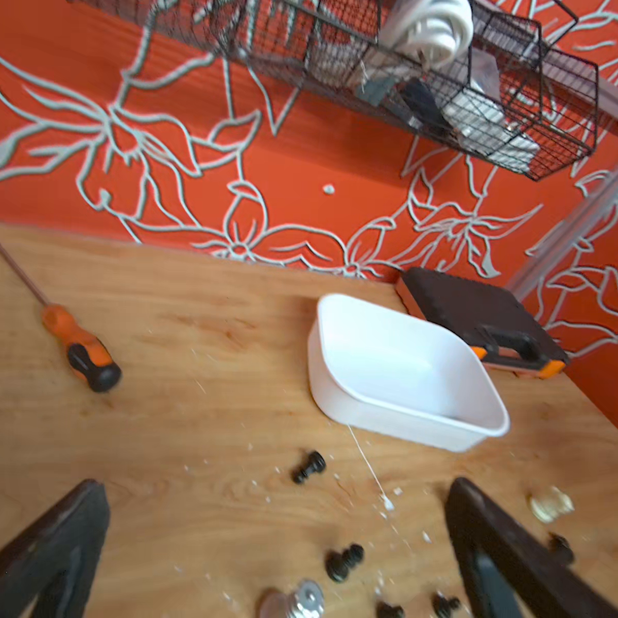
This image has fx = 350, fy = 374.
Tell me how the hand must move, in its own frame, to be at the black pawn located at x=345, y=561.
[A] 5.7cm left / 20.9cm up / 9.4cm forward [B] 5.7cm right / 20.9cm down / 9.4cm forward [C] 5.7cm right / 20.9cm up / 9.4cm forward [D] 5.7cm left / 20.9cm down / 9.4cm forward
B

